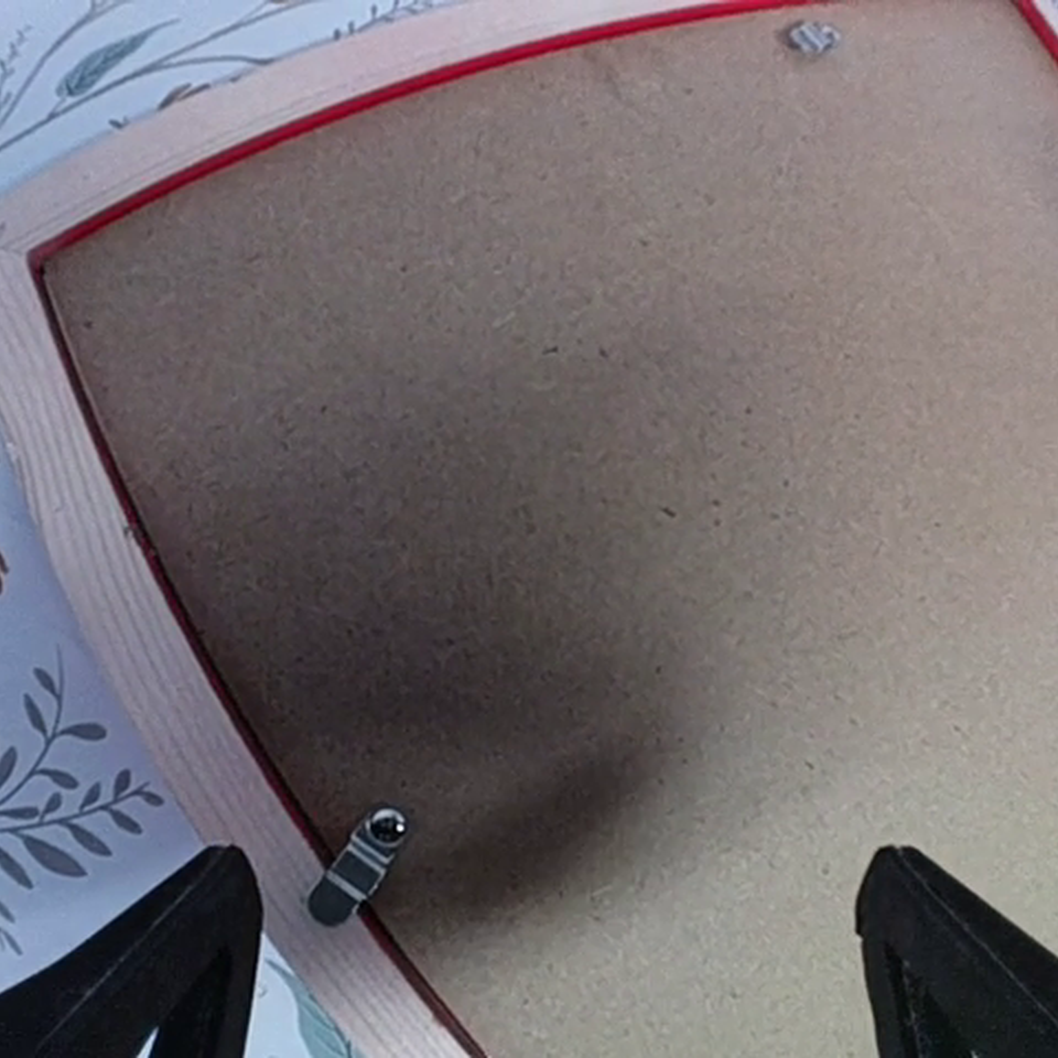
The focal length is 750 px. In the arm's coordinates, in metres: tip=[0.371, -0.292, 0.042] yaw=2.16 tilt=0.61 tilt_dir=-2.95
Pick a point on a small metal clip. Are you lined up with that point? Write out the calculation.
Small metal clip: pixel (355, 871)
Spot straight below the gripper: (515, 836)
Offset right in the image: about -0.027 m
Offset up in the image: about -0.003 m
Image right, in the arm's axes = (cos(yaw), sin(yaw)) = (cos(2.16), sin(2.16)) = (-0.556, 0.831)
Image up, in the arm's axes = (-sin(yaw), cos(yaw)) = (-0.831, -0.556)
Move = offset right * image right + offset up * image up = -0.027 * (-0.556, 0.831) + (-0.003) * (-0.831, -0.556) = (0.018, -0.021) m
Target = tip + move = (0.371, -0.292) + (0.018, -0.021) = (0.389, -0.313) m
Length of the move = sqrt(0.018^2 + (-0.021)^2) = 0.028 m
Lined up (within 0.02 m)? 0.028 >= 0.02, so no
